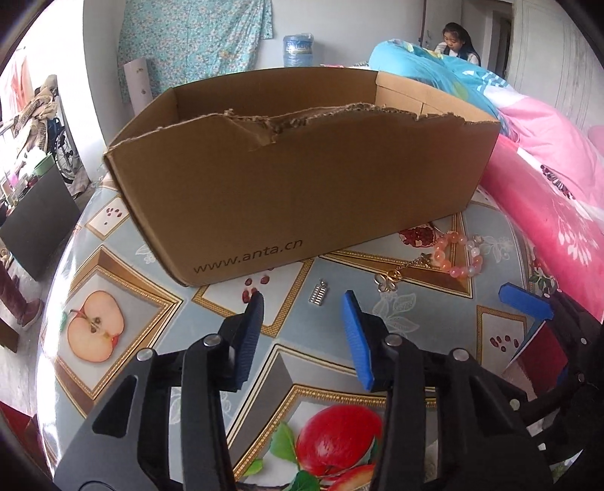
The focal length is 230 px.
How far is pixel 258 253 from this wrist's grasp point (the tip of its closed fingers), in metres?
0.038

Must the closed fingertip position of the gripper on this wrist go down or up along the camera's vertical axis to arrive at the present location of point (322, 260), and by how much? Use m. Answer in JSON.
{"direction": "up", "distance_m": 0.022}

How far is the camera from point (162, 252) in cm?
11.0

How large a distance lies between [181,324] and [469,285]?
0.194 metres

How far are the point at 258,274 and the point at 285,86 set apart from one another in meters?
0.275

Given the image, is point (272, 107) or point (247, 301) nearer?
point (247, 301)

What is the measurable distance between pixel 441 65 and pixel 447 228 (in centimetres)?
50.4

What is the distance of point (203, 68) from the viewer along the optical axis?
4.644 ft

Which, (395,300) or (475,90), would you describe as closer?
(395,300)

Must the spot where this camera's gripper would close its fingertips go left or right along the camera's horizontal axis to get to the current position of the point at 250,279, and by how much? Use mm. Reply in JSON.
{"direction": "left", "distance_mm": 33}

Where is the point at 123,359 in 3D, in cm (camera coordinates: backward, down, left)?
(-9.5, 7.2, 11.0)

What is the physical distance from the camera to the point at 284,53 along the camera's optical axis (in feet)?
4.858

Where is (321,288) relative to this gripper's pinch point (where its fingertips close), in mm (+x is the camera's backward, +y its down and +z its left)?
(-7, -6, -11)

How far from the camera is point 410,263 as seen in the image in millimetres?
149

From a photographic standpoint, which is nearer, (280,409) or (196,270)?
(280,409)

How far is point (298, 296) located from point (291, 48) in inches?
80.20

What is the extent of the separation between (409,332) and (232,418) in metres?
0.105

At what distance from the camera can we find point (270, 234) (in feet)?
0.417

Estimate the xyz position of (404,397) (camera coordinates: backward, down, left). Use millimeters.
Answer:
(-47, 41, -26)

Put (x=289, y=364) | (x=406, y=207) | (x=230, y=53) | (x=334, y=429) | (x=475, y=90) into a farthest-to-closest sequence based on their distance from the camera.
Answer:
1. (x=230, y=53)
2. (x=475, y=90)
3. (x=406, y=207)
4. (x=289, y=364)
5. (x=334, y=429)

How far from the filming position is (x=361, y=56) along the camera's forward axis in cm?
163.5

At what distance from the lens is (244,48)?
4.609ft

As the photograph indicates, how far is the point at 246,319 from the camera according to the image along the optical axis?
0.088 metres

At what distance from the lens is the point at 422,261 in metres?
0.150

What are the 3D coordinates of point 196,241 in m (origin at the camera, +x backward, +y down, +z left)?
(-0.112, 0.001, 0.056)

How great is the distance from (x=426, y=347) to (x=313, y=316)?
0.068 meters

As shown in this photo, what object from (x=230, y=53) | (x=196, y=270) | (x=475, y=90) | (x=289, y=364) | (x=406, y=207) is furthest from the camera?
(x=230, y=53)
